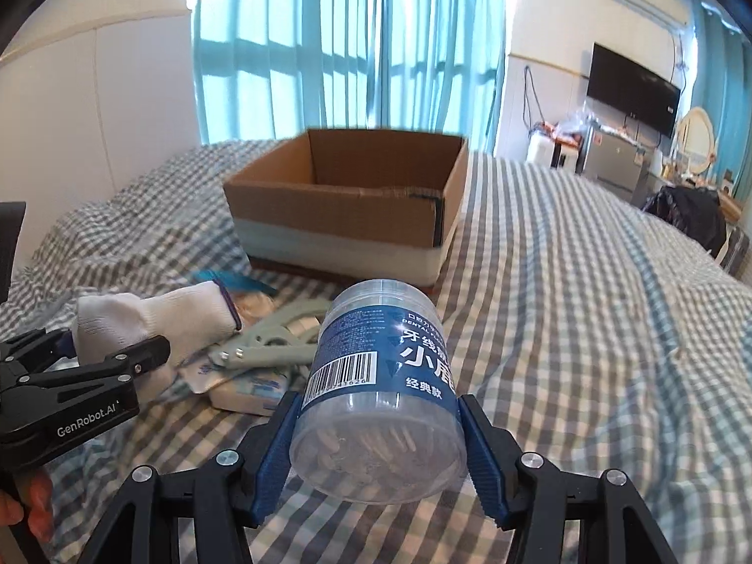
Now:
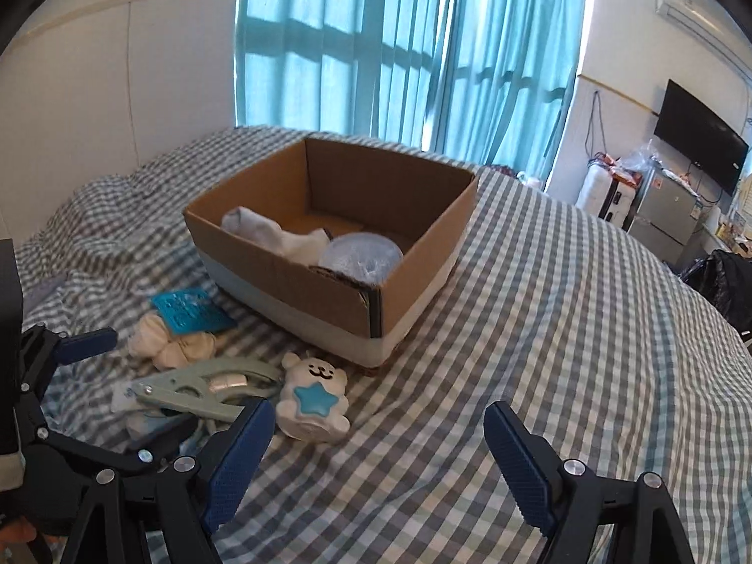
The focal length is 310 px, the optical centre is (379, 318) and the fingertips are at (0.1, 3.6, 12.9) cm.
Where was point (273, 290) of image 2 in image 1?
[335, 231]
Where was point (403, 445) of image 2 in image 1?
[477, 336]
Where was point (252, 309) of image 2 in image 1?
[298, 267]
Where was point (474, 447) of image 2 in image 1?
[531, 323]
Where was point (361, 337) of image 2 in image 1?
[424, 249]
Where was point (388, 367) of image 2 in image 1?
[438, 288]
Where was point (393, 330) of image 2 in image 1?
[444, 246]
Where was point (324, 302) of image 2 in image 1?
[392, 224]
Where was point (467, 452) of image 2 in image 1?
[529, 330]
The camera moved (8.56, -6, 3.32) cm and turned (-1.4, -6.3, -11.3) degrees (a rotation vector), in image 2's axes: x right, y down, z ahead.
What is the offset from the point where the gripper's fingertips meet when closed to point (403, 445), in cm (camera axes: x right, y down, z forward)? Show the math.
In image 1: (477, 336)
Lens distortion: small
Without the rotation = (477, 336) rotated by (1.4, 6.3, 11.3) degrees = (511, 352)
Parallax in x = 511 - 403 = 108 px
Pixels from centre = 511 - 379 = 132 px
Depth = (focal length * move right - pixels from centre * move ahead) / parallax = (310 * 8.56 - 132 * 3.32) / 108 = (2653.6 - 438.24) / 108 = 2215.36 / 108 = 20.5 cm
Right of the camera ≈ 1.7 cm
Down from the camera ≈ 8.9 cm
From the fingertips = (right, down, depth) - fingertips = (1.7, 8.9, 20.5) - (0.1, 3.6, 12.9) = (1.6, 5.3, 7.6) cm
Would closing now pinch that exact spot? no
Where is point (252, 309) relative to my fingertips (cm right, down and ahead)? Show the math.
In image 1: (298, 267)
Lens distortion: small
Without the rotation = (298, 267) rotated by (1.4, 6.3, 11.3) degrees = (345, 249)
Parallax in x = 345 - 252 = 93 px
Pixels from centre = 345 - 379 = -34 px
Depth = (focal length * move right - pixels from centre * move ahead) / parallax = (310 * 8.56 - (-34) * 3.32) / 93 = (2653.6 - (-112.88)) / 93 = 2766.48 / 93 = 29.7 cm
Right of the camera ≈ -13.0 cm
Down from the camera ≈ -0.9 cm
From the fingertips = (right, down, depth) - fingertips = (-13.0, -0.9, 29.7) - (0.1, 3.6, 12.9) = (-13.1, -4.5, 16.8) cm
Would closing now pinch that exact spot? no
